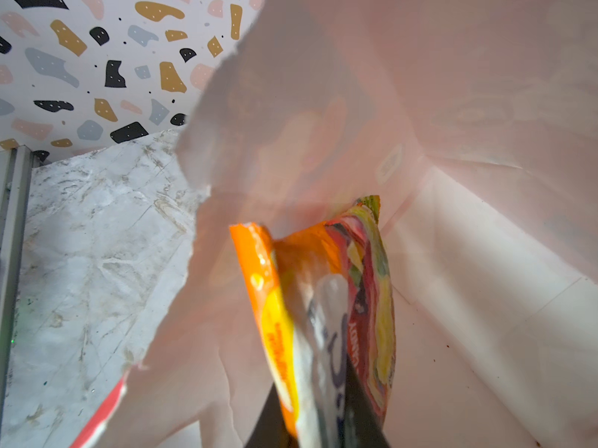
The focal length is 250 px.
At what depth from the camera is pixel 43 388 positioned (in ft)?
0.79

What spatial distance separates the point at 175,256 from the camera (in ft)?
1.03

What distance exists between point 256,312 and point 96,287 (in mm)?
327

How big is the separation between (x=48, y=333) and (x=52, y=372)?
0.04 meters

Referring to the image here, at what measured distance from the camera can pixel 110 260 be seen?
0.31 metres

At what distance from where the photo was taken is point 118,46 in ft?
1.37

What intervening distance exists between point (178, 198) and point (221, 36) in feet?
1.01

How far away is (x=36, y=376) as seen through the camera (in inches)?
9.73

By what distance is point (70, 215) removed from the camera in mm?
358

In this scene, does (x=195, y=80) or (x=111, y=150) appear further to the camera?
(x=195, y=80)

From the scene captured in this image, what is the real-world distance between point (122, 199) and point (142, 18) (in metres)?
0.27

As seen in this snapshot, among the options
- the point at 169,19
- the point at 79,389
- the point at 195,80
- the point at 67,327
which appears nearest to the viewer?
the point at 79,389

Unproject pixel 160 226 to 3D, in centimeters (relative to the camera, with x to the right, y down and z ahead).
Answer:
(-17.8, 0.3, 34.1)

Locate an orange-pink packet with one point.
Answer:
(270,271)

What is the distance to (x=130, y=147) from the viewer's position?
436 millimetres

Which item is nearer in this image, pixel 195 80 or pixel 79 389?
pixel 79 389

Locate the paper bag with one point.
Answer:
[507, 271]

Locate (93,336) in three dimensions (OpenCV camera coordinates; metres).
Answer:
(-0.204, 0.105, 0.265)

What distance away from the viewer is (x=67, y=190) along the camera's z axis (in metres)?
0.38
